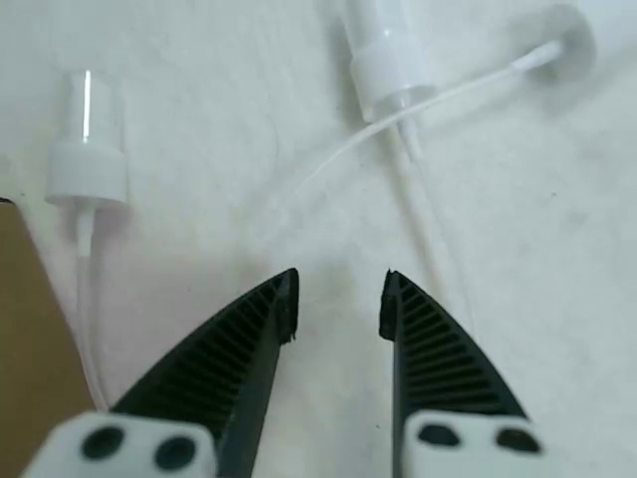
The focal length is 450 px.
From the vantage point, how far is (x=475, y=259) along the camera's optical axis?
148 millimetres

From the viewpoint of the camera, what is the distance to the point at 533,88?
0.150 meters

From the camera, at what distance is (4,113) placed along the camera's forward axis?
0.545ft

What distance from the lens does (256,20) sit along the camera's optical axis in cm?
16.1

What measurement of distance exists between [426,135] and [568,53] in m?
0.049

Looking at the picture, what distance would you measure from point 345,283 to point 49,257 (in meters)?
0.105

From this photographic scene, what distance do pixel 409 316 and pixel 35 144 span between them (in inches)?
5.79

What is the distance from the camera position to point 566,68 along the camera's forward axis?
145 millimetres

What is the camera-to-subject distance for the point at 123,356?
15.6cm

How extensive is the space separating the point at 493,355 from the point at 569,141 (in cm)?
7.4

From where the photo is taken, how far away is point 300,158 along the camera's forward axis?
155mm

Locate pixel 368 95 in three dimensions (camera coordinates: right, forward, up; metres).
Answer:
(0.012, 0.132, 0.043)

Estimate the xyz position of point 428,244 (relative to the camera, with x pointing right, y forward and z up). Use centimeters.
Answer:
(3.3, 14.9, -0.2)

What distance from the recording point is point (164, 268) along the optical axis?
15.7 centimetres

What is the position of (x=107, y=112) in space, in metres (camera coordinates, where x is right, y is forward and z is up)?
(-0.074, 0.151, 0.043)

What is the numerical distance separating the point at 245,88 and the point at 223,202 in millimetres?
41

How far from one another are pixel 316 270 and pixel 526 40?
10.5 cm

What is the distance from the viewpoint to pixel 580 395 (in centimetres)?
14.2
